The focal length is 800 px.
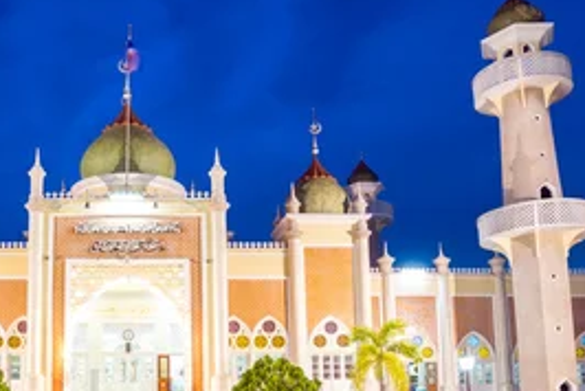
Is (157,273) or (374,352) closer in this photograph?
(374,352)

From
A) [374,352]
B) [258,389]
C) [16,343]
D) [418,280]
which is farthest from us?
[418,280]

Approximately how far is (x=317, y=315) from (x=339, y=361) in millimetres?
1836

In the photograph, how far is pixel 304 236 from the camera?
3008 cm

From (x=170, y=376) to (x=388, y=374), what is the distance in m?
8.12

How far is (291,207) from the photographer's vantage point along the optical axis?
1192 inches

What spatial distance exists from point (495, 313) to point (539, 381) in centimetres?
830

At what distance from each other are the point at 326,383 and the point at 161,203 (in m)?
8.78

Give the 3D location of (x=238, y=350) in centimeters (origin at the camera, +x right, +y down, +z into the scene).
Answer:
(-193, 564, 2875)

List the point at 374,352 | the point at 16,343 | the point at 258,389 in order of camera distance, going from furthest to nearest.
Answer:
the point at 16,343
the point at 374,352
the point at 258,389

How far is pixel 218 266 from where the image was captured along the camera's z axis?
2785 centimetres

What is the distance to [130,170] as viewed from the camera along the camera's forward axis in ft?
99.3

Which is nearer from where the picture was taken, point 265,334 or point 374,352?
point 374,352

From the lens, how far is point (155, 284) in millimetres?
27631

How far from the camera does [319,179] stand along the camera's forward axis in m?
32.9

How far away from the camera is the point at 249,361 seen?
2876 centimetres

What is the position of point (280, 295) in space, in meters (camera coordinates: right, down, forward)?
(-0.45, 3.70, 29.51)

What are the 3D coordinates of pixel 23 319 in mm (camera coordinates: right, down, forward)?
(-9768, 4490, 27681)

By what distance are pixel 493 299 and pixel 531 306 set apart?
769 centimetres

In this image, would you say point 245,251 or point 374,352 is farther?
point 245,251

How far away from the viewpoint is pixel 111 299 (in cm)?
2945

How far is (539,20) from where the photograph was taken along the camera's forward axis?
28.3 metres

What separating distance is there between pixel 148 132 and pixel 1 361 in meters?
11.0
